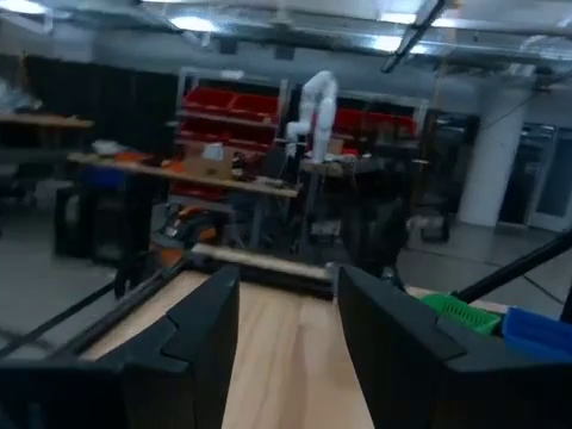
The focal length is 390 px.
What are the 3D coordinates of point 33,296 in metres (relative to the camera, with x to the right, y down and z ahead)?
(-1.558, 0.505, 2.263)

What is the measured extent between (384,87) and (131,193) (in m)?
3.478

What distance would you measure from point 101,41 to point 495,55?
4.893 metres

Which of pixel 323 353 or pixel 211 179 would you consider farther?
pixel 211 179

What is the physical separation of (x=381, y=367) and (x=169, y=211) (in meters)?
3.683

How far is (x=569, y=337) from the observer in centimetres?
65.8

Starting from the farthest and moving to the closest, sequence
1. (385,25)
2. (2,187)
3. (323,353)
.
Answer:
(385,25) → (2,187) → (323,353)

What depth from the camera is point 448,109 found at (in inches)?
204.26

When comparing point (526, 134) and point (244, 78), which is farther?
point (526, 134)

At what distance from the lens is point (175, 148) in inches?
164.95

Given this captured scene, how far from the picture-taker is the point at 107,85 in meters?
4.588

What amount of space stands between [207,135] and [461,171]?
3429 millimetres

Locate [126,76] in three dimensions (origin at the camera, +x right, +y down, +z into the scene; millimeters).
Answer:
(-1951, -1686, 4598)

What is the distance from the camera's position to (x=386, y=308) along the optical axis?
79 millimetres

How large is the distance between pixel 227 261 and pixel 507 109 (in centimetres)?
548.9

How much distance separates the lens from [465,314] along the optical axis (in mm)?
688

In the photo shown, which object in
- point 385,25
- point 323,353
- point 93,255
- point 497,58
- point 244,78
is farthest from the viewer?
point 497,58

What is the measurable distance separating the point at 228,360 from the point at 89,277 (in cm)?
295.9

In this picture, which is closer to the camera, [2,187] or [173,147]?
[2,187]

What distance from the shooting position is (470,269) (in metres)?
4.002

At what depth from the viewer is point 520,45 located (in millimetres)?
4505

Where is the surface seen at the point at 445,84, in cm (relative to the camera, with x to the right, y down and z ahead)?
(204.9, -168.9, 513.1)

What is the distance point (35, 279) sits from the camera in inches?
97.47
